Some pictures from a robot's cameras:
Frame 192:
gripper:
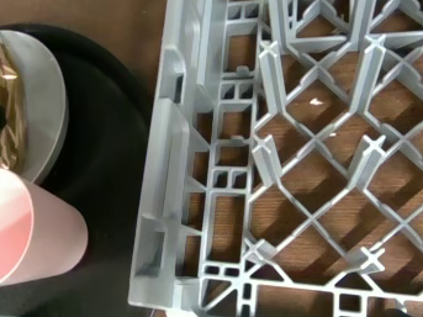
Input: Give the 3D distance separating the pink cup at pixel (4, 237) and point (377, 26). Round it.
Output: about 31 centimeters
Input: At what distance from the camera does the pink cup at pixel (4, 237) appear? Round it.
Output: about 27 centimeters
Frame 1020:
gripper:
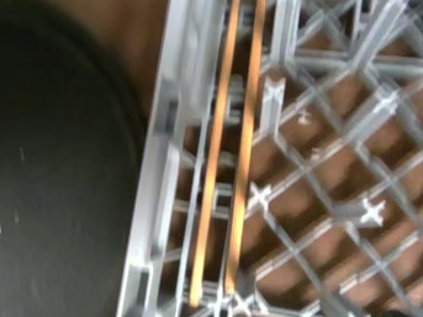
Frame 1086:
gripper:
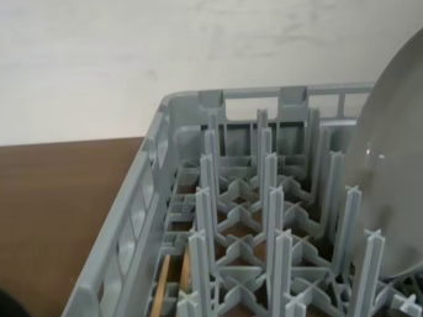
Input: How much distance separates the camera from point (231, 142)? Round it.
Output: about 51 centimeters
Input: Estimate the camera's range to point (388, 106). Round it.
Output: about 37 centimeters
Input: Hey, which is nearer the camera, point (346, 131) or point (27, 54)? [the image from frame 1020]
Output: point (346, 131)
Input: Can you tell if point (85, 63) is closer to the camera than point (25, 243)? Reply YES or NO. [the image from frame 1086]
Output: NO
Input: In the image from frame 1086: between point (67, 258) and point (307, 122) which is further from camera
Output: point (307, 122)
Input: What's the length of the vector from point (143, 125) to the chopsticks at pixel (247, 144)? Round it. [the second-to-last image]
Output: about 8 centimeters
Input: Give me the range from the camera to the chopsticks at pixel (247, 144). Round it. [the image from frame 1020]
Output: about 28 centimeters
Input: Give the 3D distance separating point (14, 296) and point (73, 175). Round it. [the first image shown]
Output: about 11 centimeters
